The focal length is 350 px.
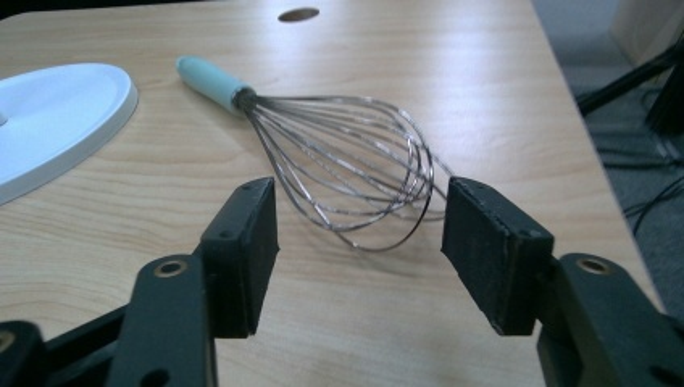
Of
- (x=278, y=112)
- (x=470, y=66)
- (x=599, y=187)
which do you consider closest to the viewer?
(x=599, y=187)

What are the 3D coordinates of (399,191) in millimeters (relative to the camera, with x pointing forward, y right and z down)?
(182, 30, -1)

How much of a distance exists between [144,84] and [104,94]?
39 mm

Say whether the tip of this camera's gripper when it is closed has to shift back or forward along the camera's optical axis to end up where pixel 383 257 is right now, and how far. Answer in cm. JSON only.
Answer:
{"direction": "forward", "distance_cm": 4.3}

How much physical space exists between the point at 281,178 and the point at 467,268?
0.428ft

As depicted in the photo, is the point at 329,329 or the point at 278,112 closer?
the point at 329,329

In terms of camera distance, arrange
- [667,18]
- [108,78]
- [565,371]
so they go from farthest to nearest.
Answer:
1. [667,18]
2. [108,78]
3. [565,371]

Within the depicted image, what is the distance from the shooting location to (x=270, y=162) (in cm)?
21.5

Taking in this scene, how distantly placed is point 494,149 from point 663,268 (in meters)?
1.00

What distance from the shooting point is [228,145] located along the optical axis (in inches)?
9.15

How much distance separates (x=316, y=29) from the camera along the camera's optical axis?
369mm

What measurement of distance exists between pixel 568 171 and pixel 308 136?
150 millimetres

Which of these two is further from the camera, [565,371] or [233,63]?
[233,63]

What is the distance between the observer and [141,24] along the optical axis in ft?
1.53

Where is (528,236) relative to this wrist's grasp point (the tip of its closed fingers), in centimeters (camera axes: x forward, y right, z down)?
(-4.2, 2.9, 0.2)

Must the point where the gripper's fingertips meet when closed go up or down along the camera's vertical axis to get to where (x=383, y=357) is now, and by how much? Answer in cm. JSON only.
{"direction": "down", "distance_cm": 5.2}

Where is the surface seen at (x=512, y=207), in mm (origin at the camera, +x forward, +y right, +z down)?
(83, 41, 3)

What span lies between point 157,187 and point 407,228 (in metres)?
0.15

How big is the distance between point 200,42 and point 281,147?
241 mm

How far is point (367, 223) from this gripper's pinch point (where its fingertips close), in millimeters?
56

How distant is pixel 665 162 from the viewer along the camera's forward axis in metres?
1.11

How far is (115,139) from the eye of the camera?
25.7 cm

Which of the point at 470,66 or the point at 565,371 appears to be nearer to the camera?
the point at 565,371

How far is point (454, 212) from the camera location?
0.10 metres

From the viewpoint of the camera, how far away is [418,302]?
13.9cm

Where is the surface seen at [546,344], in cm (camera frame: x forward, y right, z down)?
(6.9, 4.1, 3.0)

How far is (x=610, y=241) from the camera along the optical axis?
148 mm
